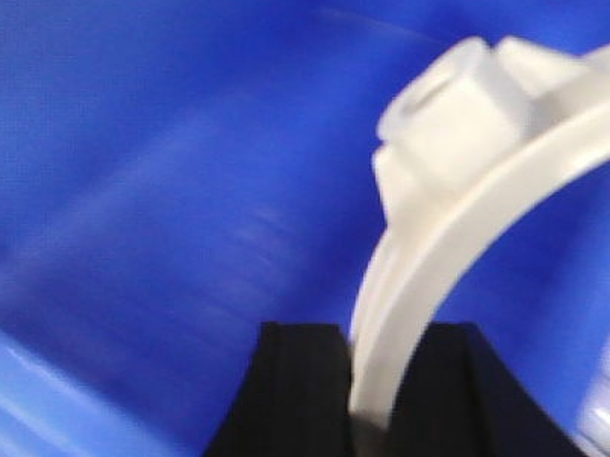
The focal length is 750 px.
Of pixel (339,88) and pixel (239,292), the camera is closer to pixel (239,292).
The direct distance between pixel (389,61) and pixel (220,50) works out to 5.0 inches.
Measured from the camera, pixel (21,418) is 8.5 inches away.
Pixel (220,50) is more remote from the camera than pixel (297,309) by 3.9 inches.
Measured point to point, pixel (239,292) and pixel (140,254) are 2.6 inches apart.
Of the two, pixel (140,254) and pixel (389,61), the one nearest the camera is pixel (140,254).
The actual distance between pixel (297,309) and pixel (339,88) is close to 7.7 inches.
